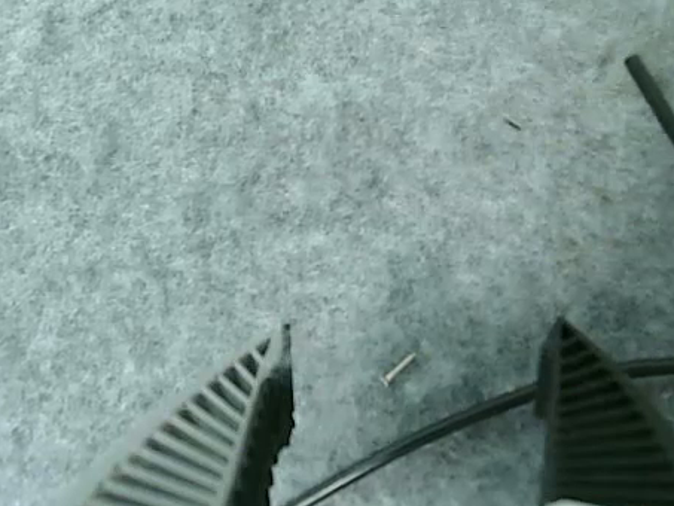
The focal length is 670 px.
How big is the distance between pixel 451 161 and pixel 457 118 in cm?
1.1

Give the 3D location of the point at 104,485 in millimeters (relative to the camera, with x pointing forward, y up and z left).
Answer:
(86, -29, 29)

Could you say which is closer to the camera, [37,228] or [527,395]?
[527,395]

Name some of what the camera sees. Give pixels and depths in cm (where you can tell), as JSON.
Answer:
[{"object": "thin black cable", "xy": [485, 408]}, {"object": "tiny metal pin", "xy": [398, 369], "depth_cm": 16.2}]

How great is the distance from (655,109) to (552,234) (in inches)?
1.49

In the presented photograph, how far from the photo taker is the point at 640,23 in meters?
0.159

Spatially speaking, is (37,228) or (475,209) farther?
(37,228)

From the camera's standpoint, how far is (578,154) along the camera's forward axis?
15.9 cm

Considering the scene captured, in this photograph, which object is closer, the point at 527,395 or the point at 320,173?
the point at 527,395

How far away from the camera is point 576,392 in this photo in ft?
0.355

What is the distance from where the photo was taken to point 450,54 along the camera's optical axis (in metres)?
0.170

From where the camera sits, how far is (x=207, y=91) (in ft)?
0.610

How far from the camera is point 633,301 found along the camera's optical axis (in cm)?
15.1

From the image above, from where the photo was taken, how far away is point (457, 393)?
0.158 meters

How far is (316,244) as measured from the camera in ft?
0.565

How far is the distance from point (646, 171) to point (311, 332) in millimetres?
89

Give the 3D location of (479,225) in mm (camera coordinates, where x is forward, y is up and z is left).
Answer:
(162, 7, -35)

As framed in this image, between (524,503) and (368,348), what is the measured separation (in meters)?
0.049
